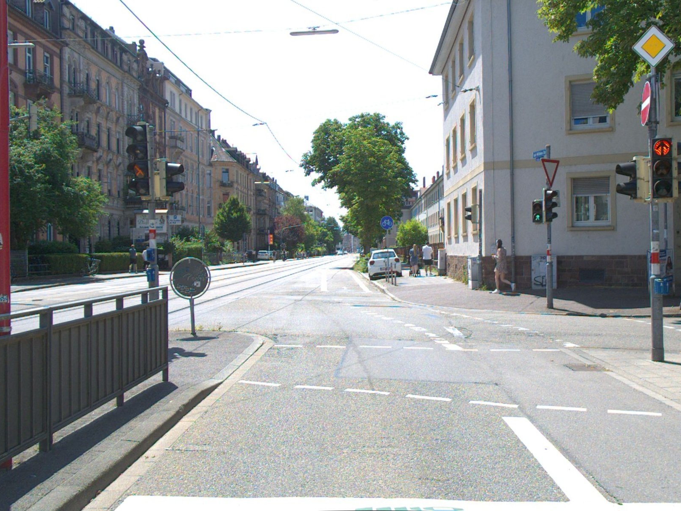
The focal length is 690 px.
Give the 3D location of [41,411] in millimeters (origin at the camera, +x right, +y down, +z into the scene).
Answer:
(-2016, 1005, 4754)

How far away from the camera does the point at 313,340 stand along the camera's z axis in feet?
38.4

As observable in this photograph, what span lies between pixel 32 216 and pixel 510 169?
2457cm

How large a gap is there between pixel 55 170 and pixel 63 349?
116 feet

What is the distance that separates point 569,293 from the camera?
2056cm

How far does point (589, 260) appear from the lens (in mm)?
21821

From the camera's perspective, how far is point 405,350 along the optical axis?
35.2 feet

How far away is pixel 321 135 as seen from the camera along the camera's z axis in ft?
199

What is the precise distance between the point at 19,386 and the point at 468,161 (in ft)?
76.9

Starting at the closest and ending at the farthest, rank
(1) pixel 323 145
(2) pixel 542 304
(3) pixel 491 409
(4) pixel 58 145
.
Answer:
(3) pixel 491 409 < (2) pixel 542 304 < (4) pixel 58 145 < (1) pixel 323 145

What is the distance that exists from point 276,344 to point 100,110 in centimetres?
5219

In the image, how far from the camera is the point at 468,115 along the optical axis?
25986mm

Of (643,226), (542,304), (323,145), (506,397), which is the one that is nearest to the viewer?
(506,397)

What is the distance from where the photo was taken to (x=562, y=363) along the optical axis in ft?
31.4

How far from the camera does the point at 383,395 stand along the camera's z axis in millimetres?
7425

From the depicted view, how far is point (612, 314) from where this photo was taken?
16.5m

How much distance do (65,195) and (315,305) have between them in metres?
23.0

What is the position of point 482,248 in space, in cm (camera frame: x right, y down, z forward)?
(485, -24, 2338)

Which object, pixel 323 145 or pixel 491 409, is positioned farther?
pixel 323 145

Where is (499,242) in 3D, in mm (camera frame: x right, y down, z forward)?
(5086, -379, 21743)

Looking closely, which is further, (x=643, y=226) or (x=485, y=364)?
(x=643, y=226)

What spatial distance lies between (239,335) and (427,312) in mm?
6420

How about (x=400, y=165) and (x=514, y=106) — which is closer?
(x=514, y=106)
